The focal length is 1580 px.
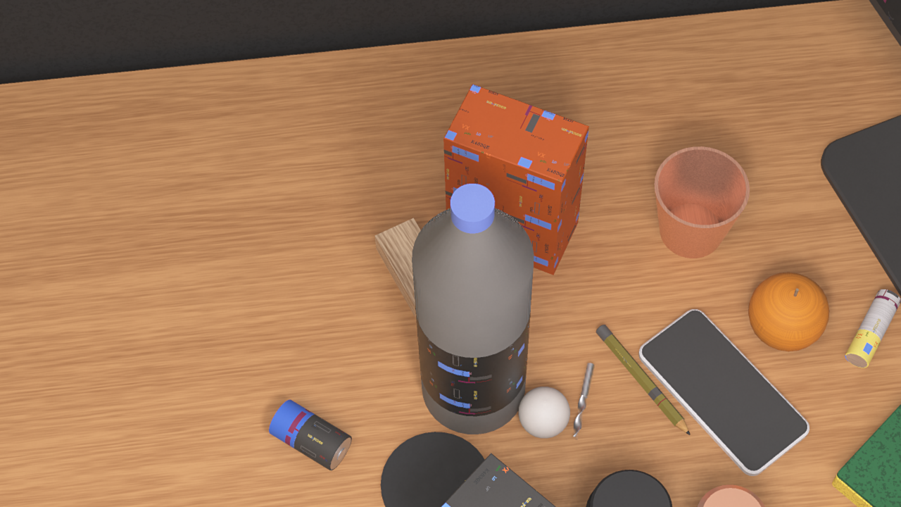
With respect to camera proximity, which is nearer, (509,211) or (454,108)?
(509,211)

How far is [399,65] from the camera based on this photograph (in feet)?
4.92

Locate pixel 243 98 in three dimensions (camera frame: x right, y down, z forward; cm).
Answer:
(-19.4, -14.5, 148.5)

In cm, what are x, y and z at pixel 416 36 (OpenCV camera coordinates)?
(-3.3, -21.0, 153.5)

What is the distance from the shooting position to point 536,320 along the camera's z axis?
1.37m

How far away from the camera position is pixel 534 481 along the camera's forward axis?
1302 millimetres

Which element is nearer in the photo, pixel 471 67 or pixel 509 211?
pixel 509 211

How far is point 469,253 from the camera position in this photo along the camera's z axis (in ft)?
3.58

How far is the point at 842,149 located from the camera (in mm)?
1437

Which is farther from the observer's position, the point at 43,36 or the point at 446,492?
the point at 43,36

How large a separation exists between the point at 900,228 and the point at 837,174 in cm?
7.4

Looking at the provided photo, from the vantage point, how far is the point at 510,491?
111.7 centimetres

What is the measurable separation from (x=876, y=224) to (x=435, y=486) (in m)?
0.46

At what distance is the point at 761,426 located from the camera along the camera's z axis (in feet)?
4.31

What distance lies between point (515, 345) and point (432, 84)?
0.38 metres

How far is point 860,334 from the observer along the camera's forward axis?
4.396 ft

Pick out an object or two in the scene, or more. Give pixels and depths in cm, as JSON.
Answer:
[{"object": "battery", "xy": [873, 328], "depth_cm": 134.0}]

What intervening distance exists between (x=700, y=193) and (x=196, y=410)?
0.48 metres
